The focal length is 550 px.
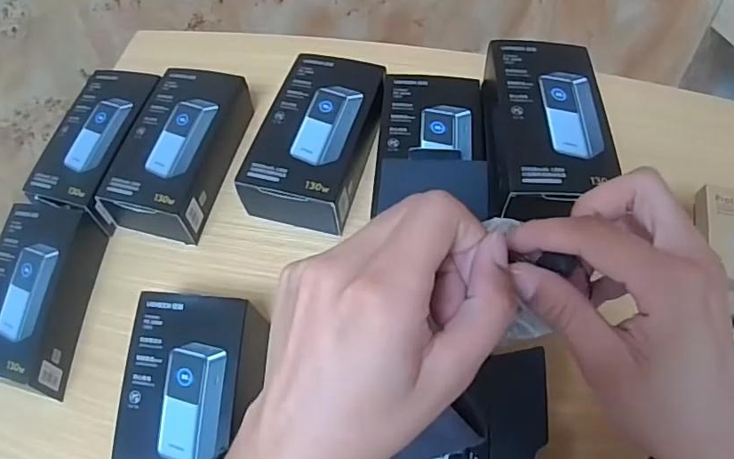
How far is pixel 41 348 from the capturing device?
0.430m

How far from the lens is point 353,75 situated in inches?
22.32

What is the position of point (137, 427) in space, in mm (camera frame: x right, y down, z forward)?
(-186, 159, 393)

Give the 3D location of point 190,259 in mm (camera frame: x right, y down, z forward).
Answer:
(-176, 30, 525)

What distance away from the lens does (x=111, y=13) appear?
88.5cm

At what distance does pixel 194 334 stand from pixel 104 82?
340 millimetres

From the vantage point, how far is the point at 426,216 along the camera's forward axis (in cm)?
19.4

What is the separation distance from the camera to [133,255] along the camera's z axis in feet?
1.760

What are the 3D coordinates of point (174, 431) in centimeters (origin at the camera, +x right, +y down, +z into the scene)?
(-15.1, 15.7, 38.7)

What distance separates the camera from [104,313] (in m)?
0.497

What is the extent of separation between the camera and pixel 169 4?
0.949m

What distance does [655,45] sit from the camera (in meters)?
1.236

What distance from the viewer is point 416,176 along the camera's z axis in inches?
19.53

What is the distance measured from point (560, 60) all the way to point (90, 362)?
538 mm
